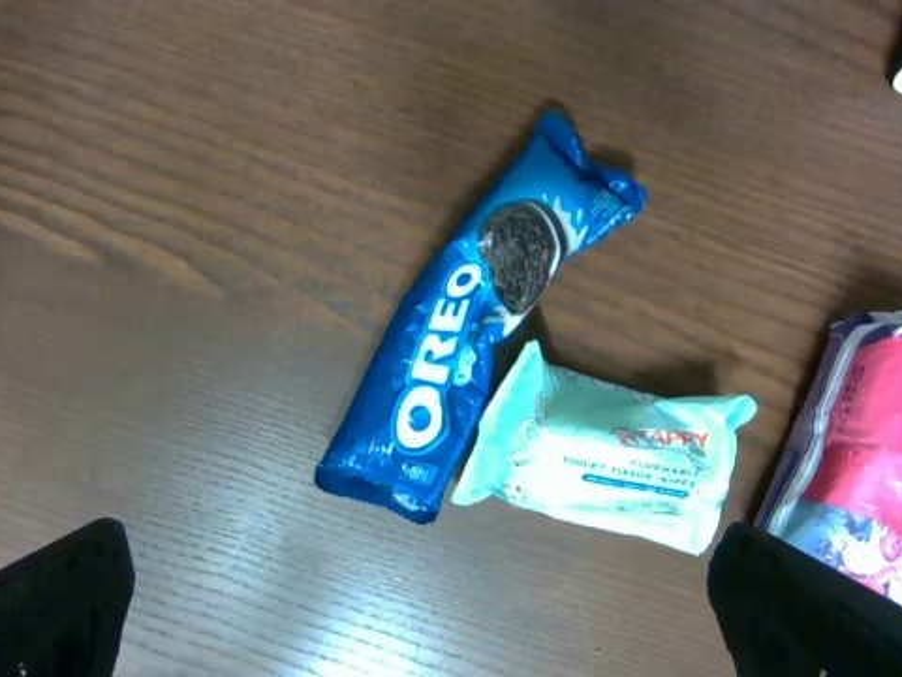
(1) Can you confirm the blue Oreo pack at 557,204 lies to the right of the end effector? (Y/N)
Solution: Y
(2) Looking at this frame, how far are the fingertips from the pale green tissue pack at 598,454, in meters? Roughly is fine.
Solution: 0.18 m
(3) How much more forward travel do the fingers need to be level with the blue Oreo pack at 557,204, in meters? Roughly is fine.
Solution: 0.19 m
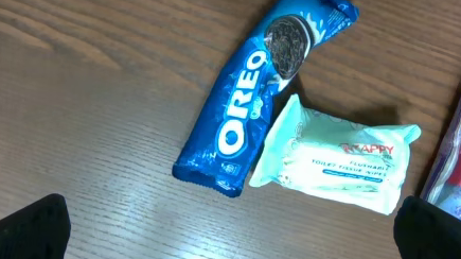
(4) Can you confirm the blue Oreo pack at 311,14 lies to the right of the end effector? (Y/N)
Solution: Y
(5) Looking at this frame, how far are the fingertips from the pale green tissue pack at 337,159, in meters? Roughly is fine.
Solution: 0.19 m
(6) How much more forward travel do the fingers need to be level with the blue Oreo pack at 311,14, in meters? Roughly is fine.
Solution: 0.19 m
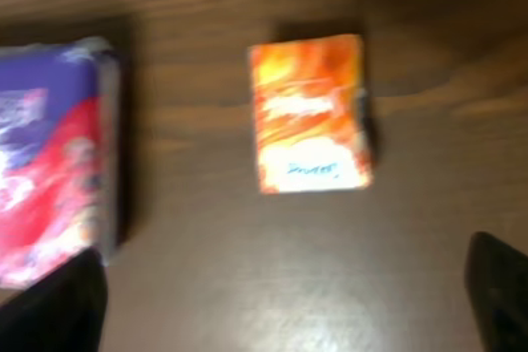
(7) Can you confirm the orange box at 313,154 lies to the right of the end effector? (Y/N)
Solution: Y
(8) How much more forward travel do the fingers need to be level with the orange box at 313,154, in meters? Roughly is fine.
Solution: 0.10 m
